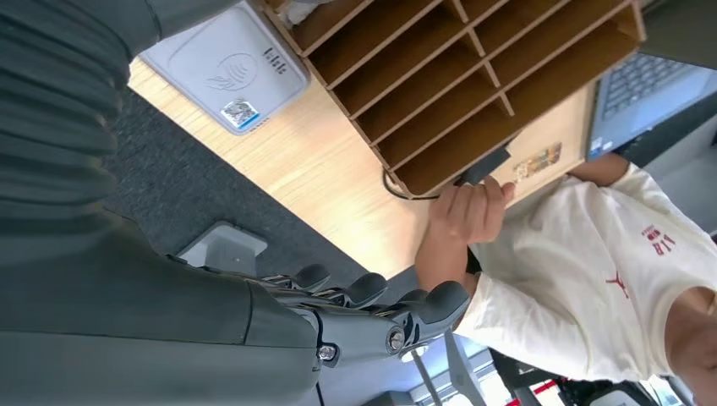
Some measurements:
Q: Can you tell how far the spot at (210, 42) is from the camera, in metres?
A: 0.239m
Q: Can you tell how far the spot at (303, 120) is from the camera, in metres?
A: 0.344m
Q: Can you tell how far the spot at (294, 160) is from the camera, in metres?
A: 0.377m
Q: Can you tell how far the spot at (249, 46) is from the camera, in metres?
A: 0.250m
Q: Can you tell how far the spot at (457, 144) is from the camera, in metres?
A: 0.275m
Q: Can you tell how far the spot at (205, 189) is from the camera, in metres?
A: 1.299m
